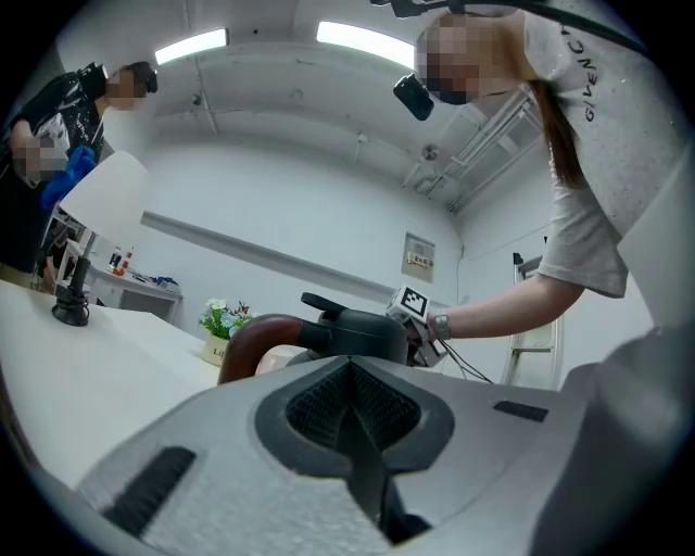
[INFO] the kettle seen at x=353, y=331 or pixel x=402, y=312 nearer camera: The kettle seen at x=353, y=331
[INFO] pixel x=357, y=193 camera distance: 1.96m
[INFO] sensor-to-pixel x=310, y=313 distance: 1.61m
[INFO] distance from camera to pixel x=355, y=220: 1.86m
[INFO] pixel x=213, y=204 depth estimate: 1.48m
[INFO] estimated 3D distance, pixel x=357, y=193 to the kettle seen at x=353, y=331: 2.15m
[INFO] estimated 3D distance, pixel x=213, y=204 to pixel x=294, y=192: 0.97m
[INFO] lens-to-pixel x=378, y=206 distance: 1.99m
